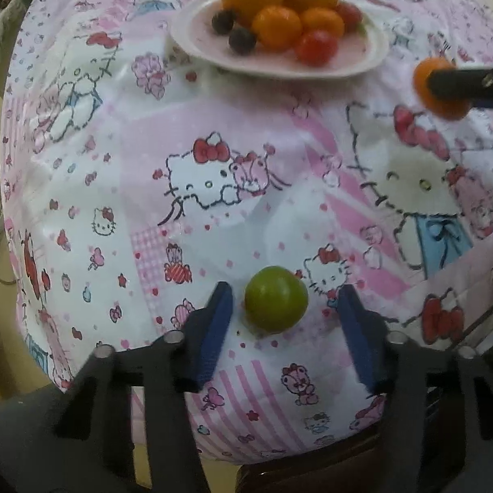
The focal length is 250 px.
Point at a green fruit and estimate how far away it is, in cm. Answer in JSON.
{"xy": [274, 295], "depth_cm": 10.9}
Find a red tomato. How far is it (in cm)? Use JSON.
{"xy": [317, 46], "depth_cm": 16.0}
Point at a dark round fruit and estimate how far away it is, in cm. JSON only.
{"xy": [241, 39], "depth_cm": 16.1}
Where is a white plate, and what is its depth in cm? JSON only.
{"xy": [362, 52], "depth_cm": 17.8}
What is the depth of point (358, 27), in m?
0.18
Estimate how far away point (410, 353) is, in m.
0.07
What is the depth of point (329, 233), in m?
0.14
